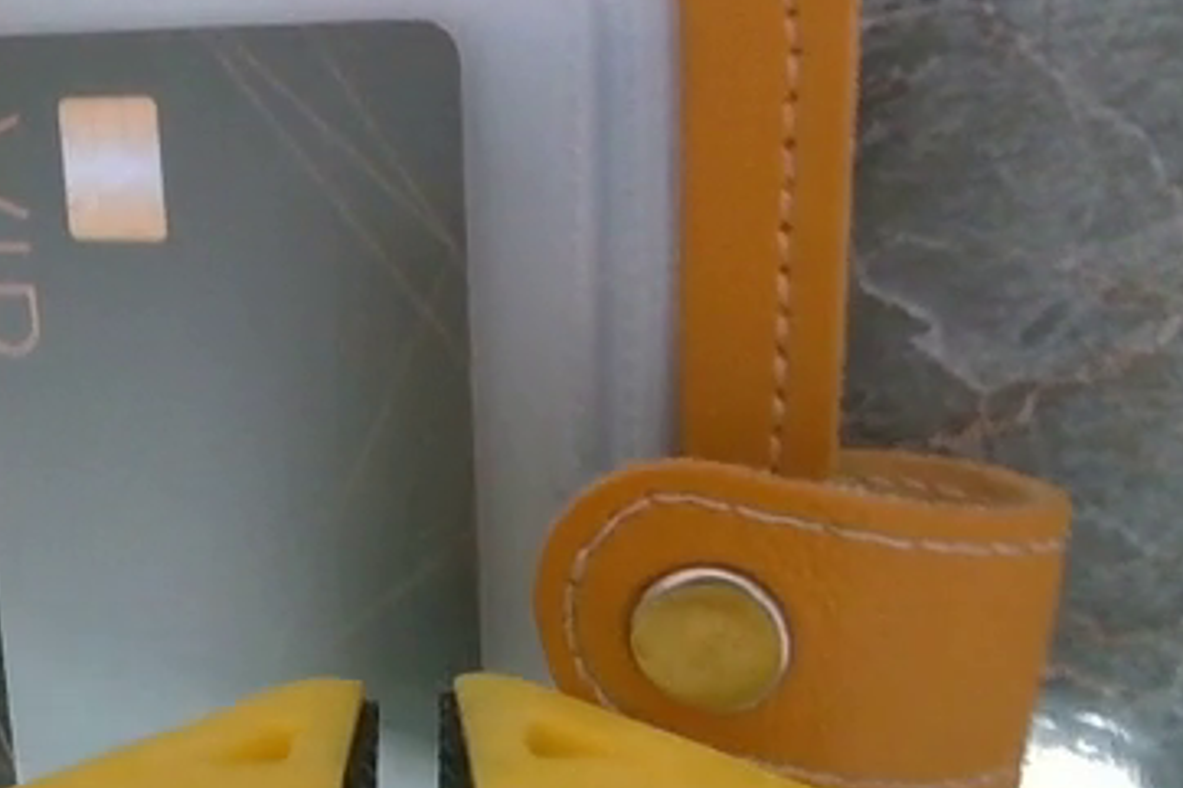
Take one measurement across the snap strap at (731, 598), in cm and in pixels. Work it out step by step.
True span ≈ 3.1 cm
Edges: (540, 560), (1043, 660)
Span in the image = √((1043 - 540)² + (660 - 560)²) = 513 px
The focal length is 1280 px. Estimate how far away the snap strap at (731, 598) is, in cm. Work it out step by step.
Depth = focal length · true span / span in the image = 1280 · 3.1 / 513 = 7.7 cm
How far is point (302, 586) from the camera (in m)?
0.100
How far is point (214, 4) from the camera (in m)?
0.092
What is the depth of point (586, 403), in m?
0.090
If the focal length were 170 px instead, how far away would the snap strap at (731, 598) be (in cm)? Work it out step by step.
Depth = focal length · true span / span in the image = 170 · 3.1 / 513 = 1.0 cm
